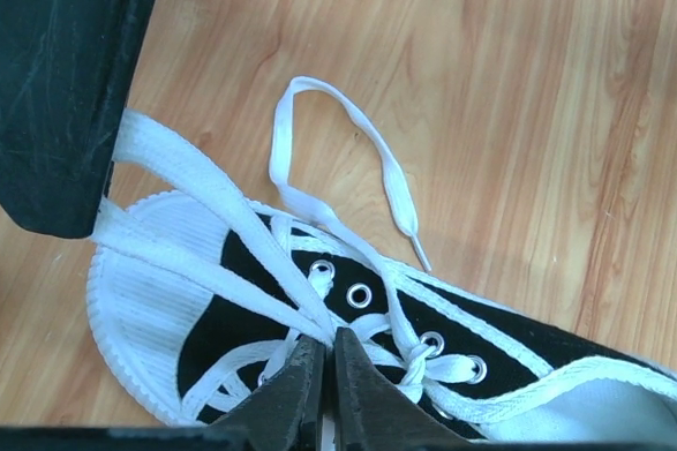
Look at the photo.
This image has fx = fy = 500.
Prompt: Estimate the straight-line distance from the gripper tips to the shoe located at (185, 325). No need to be exact. Use a full sentence.
Response: From the fingertips, the distance to the shoe located at (185, 325) comes to 6 centimeters.

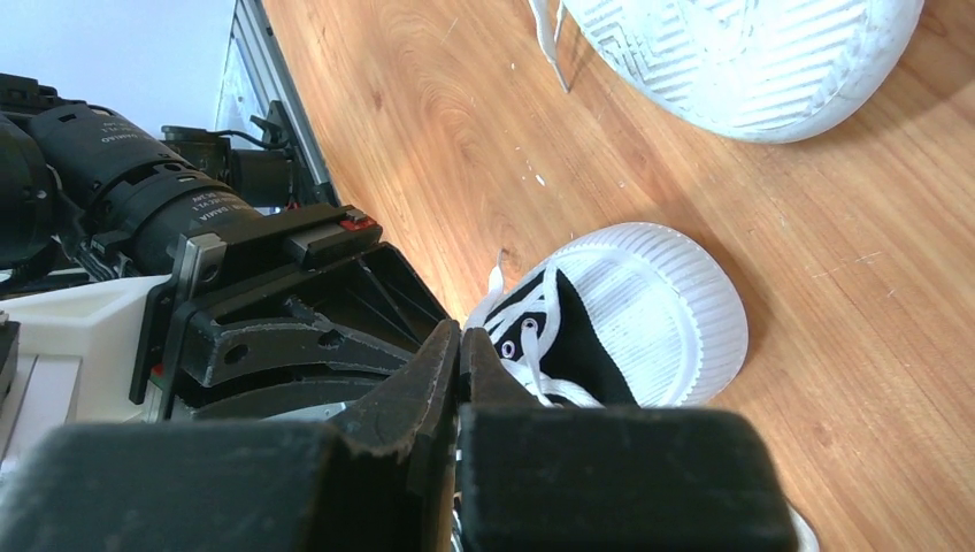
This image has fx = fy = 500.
Prompt: Estimate the straight-line distance from the gripper tips to the shoe located at (617, 328). No need to be exact. Use a full sentence.
Response: From the fingertips, the distance to the shoe located at (617, 328) comes to 8 centimeters.

